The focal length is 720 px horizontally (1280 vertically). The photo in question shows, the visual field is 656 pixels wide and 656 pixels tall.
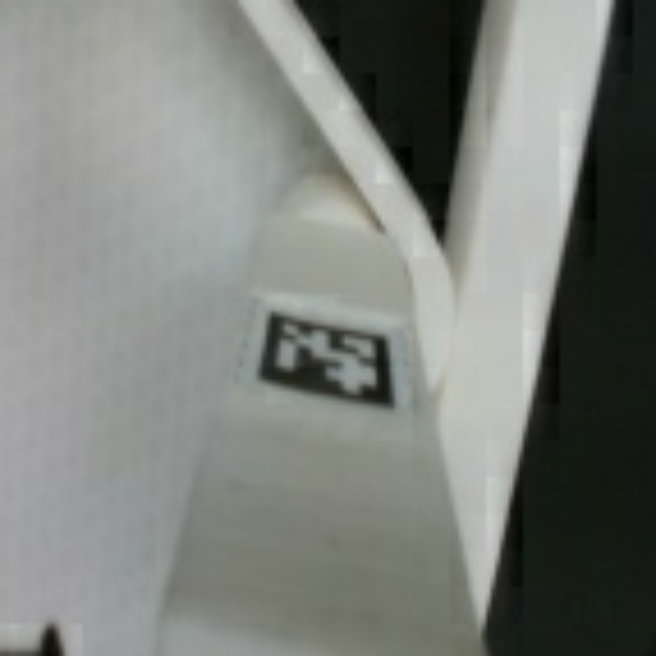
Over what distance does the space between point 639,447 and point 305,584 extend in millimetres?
165

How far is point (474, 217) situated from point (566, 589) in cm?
8.4

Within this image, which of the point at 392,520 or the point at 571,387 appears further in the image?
the point at 571,387

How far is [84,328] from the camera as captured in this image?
0.198 metres

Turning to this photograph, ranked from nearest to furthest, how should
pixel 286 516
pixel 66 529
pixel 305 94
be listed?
pixel 286 516, pixel 305 94, pixel 66 529

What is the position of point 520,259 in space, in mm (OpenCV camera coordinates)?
(45, -9, 169)

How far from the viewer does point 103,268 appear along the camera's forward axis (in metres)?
0.196

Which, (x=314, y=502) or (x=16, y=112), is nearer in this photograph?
(x=314, y=502)

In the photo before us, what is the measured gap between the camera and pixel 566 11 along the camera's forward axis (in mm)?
160

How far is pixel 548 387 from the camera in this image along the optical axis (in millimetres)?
206

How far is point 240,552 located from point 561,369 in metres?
0.151

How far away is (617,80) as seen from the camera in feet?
0.632

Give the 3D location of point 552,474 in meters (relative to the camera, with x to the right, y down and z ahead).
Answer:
(0.065, 0.024, 0.210)

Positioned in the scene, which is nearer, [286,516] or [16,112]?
[286,516]

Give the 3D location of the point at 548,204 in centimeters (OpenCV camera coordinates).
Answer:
(5.0, -1.6, 16.7)

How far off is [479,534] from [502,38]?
67 mm

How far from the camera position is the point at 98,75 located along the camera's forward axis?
188mm

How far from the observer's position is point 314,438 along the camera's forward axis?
3.67 inches

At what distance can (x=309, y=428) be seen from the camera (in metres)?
0.095

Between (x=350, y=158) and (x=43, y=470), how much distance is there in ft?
0.343

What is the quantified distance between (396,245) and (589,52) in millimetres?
48

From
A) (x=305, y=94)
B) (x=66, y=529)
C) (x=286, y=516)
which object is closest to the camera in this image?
(x=286, y=516)

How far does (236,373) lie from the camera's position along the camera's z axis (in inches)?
4.14
